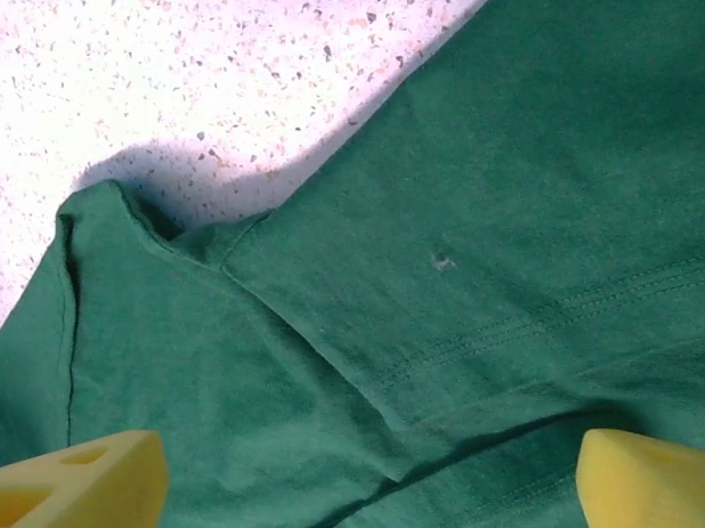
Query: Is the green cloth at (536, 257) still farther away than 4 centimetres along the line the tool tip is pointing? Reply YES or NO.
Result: YES.
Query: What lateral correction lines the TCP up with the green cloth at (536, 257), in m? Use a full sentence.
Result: Laterally, the green cloth at (536, 257) lies away from the gripper tips by 0.053 metres to the right.
